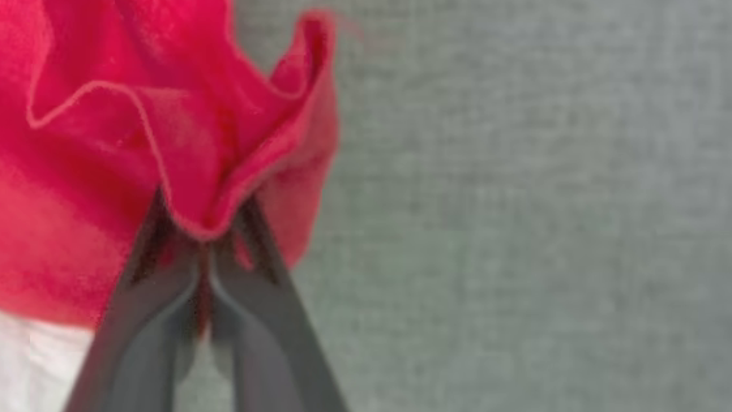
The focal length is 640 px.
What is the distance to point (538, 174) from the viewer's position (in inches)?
5.39

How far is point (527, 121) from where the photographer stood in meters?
0.133

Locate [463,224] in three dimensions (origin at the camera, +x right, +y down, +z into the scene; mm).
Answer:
(19, 3, 139)

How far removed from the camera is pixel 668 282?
0.147m

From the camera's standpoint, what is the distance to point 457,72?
129 mm

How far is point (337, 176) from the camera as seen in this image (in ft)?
0.434

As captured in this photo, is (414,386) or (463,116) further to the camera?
(414,386)

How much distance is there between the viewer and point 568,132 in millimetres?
135

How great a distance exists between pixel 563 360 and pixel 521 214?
0.115 feet

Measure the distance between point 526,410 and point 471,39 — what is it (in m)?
0.082

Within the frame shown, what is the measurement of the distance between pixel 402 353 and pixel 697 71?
79 mm

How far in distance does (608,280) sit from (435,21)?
64 mm

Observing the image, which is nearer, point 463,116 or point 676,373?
point 463,116

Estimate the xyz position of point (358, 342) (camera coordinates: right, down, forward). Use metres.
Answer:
(-0.002, 0.029, 0.146)

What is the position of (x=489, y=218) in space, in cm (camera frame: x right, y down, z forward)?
(2.4, 0.2, 13.9)

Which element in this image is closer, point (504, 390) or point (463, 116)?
point (463, 116)

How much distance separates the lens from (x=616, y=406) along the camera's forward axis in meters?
0.157

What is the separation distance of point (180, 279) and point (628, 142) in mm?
95

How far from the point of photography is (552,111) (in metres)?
0.133

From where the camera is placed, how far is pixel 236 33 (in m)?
0.120
